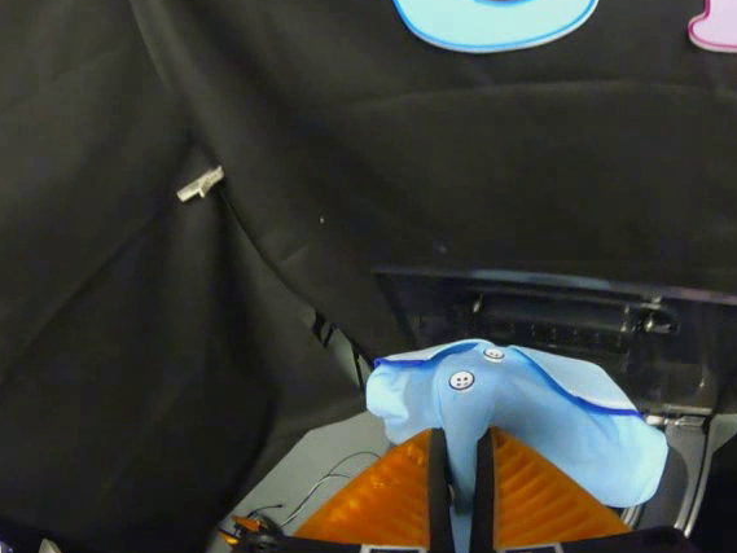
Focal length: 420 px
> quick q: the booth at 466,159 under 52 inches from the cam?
yes
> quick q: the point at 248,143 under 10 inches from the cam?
no
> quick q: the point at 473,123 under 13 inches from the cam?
no
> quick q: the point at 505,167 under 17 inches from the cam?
no
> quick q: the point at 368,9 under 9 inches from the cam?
no
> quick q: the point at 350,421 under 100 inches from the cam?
yes
